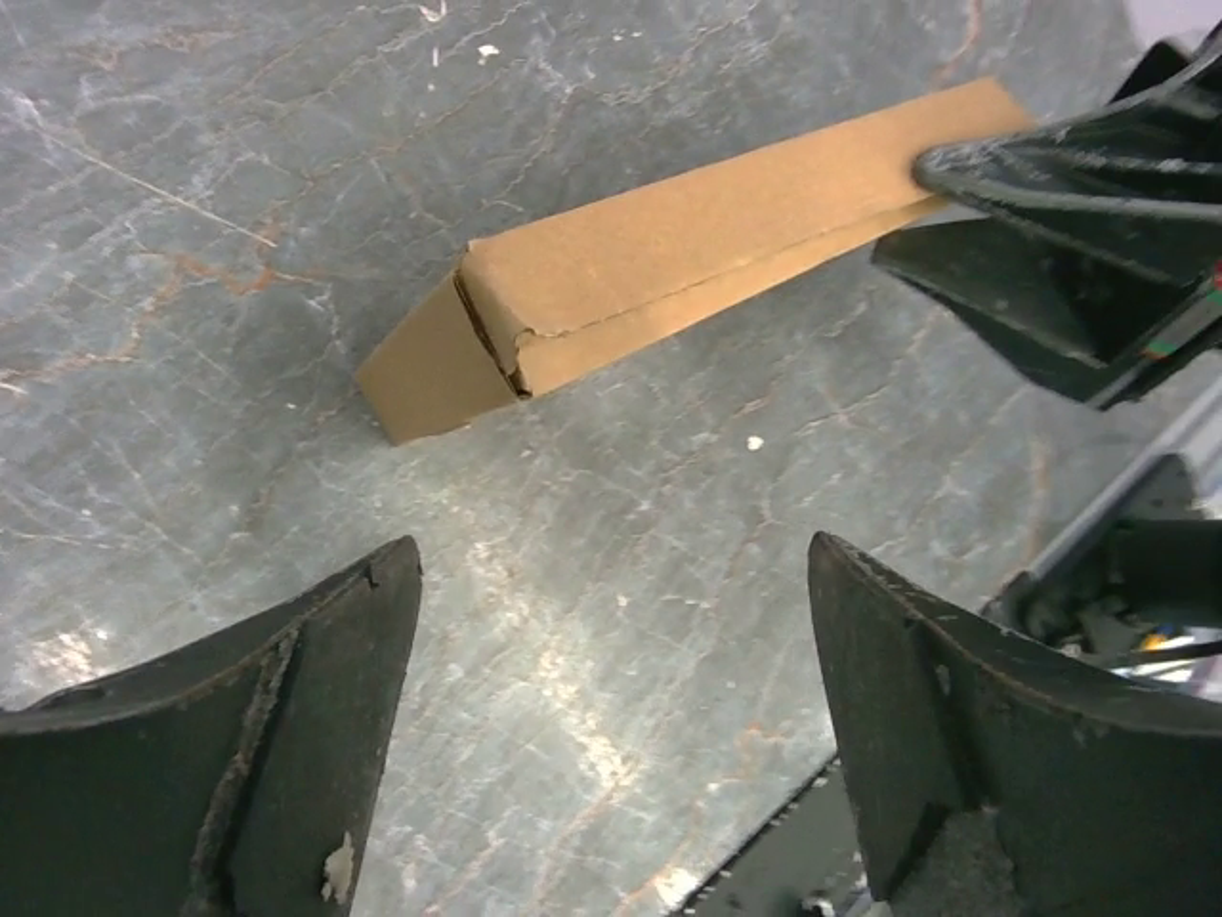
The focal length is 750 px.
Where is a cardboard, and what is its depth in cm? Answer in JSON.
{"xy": [554, 297], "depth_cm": 15.5}
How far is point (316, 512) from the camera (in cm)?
26.1
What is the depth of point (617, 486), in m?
0.315
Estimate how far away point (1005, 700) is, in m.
0.074
